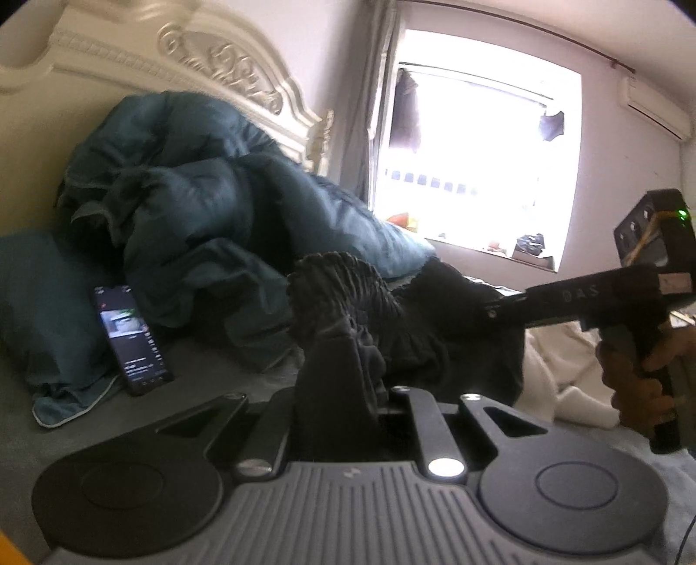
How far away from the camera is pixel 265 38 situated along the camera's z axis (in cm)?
84.8

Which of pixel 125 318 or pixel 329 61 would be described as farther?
pixel 329 61

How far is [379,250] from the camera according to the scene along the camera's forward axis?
0.77m

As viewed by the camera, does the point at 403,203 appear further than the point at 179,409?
Yes

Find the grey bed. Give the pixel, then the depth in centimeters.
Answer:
(209,383), 36.9 centimeters

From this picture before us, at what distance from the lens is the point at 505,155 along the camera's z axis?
2.46 m

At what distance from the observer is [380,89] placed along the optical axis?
191.4cm

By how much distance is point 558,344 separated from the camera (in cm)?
51.9

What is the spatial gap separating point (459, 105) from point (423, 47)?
60.6 cm

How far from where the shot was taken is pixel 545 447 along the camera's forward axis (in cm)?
6.1

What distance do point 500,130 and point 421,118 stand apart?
2.426 ft

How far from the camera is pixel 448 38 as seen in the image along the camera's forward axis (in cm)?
184.6

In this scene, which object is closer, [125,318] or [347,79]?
[125,318]

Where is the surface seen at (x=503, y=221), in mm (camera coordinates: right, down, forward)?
(1362, -682, 2633)

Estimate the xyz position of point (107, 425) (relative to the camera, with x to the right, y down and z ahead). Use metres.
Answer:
(-0.244, 0.128, 0.238)

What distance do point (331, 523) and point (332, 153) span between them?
7.199ft

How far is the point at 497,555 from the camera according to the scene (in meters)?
0.04

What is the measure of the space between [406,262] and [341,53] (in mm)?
1671
